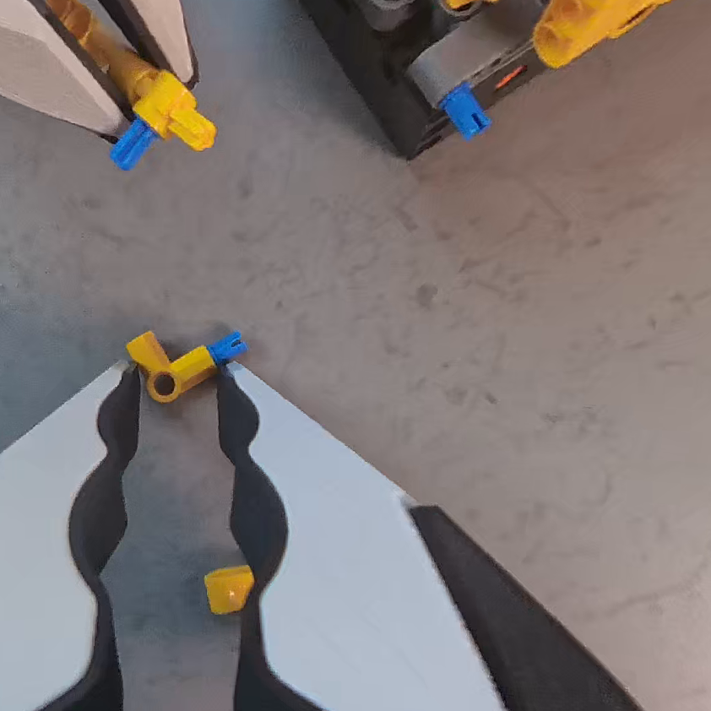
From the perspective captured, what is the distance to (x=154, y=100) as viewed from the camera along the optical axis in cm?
10.8

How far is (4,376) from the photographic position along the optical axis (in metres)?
0.149

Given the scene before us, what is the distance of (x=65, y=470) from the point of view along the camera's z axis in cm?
9.2

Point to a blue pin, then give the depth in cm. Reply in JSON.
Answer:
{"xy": [227, 348], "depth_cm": 14.8}

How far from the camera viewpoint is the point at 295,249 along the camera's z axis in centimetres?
15.7
